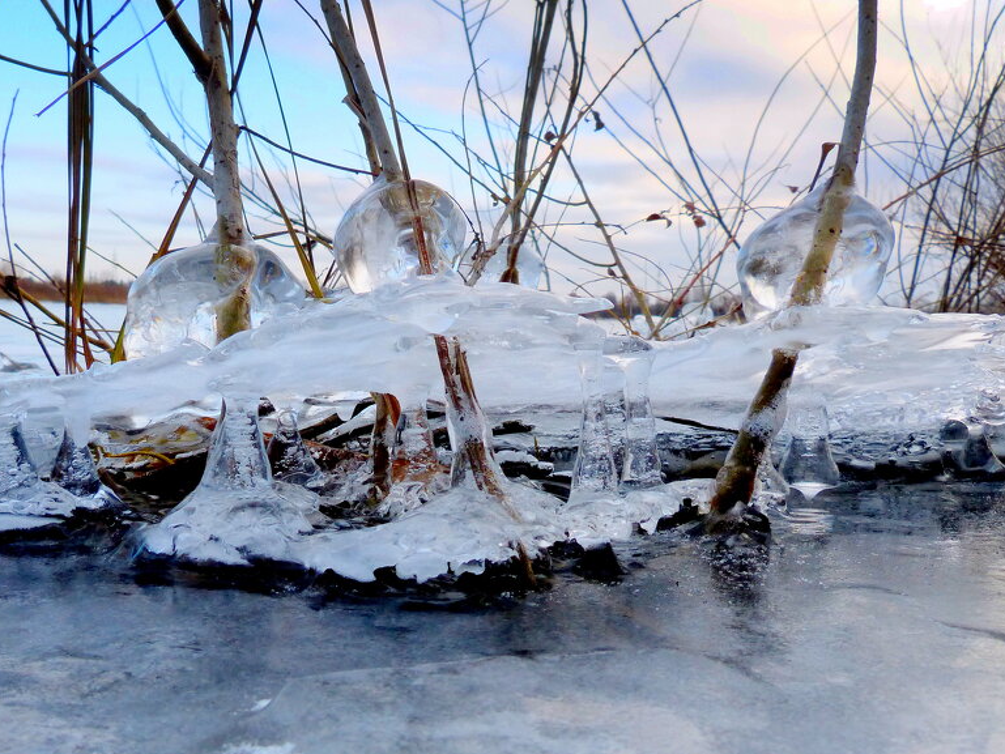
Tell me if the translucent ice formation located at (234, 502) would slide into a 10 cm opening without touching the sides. Yes.
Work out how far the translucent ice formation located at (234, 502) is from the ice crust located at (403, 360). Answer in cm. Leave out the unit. 10.7
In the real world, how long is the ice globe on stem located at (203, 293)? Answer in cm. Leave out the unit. 8.6
